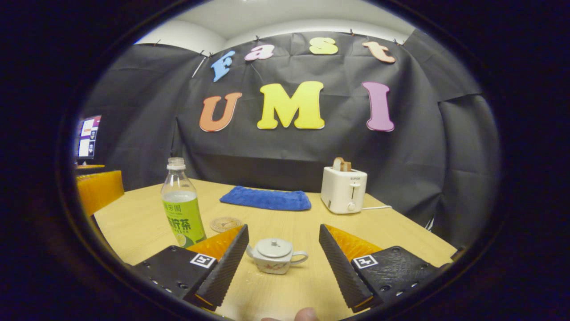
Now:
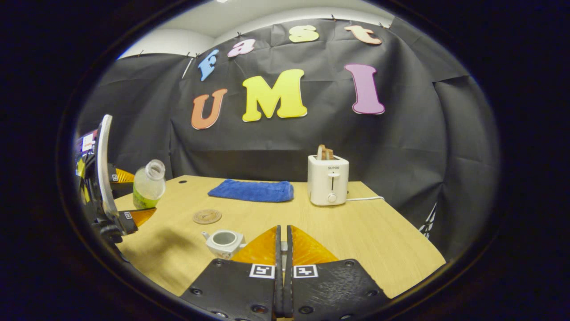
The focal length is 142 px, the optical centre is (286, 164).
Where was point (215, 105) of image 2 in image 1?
[228, 109]
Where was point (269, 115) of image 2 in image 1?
[286, 124]
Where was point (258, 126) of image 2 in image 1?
[273, 134]
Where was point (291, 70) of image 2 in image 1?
[310, 82]
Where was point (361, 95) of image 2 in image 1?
[375, 113]
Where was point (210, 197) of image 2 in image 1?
[223, 203]
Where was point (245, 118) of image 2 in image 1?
[260, 125]
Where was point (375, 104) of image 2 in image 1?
[386, 121]
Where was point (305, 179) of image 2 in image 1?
[318, 190]
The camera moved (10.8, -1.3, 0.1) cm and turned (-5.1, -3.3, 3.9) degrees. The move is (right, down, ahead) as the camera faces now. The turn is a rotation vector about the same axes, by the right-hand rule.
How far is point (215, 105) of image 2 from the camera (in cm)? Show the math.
Same point in image 1: (228, 109)
Lens distortion: too large to triangulate
Estimated depth: about 76.7 cm
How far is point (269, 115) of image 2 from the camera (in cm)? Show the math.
Same point in image 1: (286, 124)
Lens distortion: too large to triangulate
Estimated depth: about 68.0 cm
